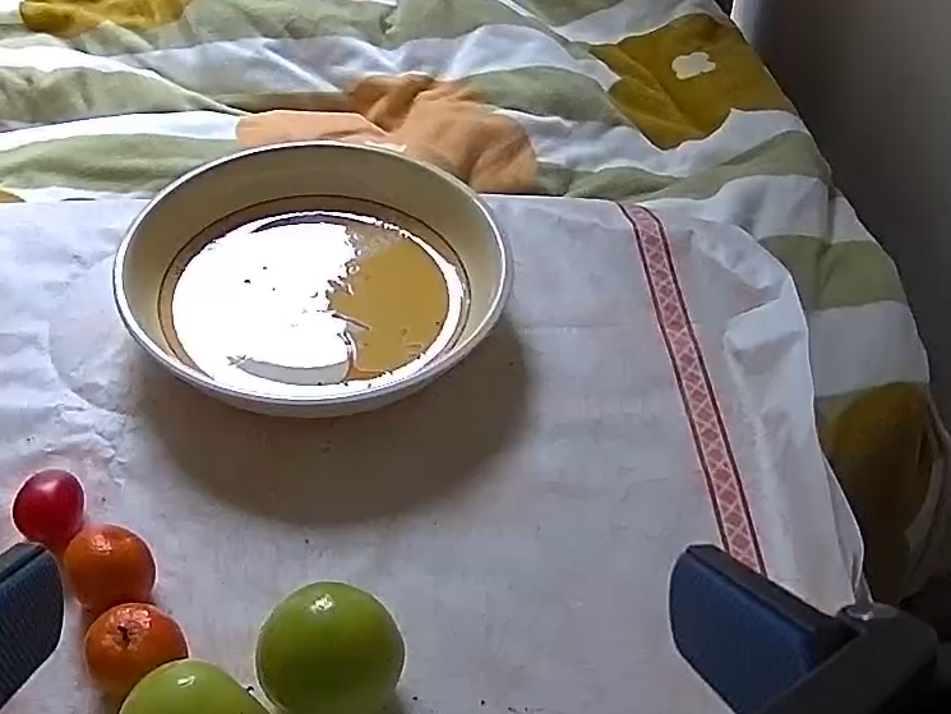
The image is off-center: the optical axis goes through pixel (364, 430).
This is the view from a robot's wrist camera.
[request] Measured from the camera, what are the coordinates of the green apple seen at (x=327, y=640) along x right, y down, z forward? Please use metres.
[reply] (-0.010, 0.107, 0.318)
